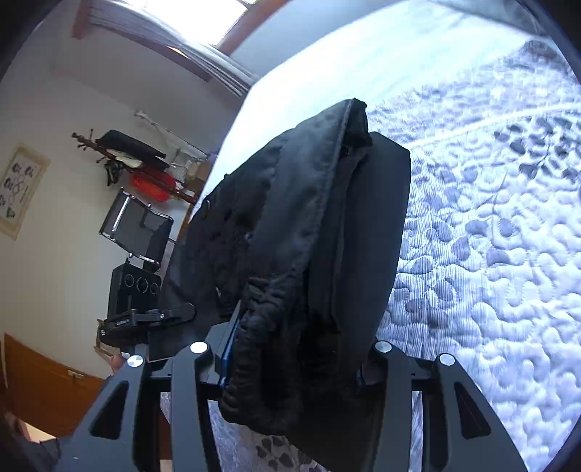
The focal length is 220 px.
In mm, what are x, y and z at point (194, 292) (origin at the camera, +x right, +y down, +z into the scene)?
(-108, 50, 230)

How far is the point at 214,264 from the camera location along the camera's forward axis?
7.97 inches

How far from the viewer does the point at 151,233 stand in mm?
1766

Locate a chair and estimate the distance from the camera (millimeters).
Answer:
[138, 229], 1638 millimeters

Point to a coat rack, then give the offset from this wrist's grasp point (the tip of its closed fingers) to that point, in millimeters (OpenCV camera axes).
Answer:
(134, 160), offset (-1407, -824, 1410)

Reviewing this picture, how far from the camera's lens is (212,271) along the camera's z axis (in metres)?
0.205

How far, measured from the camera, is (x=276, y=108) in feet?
2.356

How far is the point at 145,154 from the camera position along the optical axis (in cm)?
155.8

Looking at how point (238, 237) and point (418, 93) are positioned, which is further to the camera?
point (418, 93)

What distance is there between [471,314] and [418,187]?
154 millimetres

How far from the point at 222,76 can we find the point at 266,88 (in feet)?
2.890

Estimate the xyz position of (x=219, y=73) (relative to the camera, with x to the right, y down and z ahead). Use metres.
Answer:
(-0.589, -1.439, 1.352)

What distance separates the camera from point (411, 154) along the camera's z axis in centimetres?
24.6

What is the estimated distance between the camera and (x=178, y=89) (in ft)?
5.269

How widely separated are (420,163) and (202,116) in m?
2.428

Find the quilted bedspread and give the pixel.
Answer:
(490, 254)

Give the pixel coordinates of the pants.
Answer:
(309, 236)

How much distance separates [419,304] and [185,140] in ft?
9.310

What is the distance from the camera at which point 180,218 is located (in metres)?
2.226

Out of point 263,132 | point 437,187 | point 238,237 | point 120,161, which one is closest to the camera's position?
point 238,237

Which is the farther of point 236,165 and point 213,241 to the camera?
point 236,165
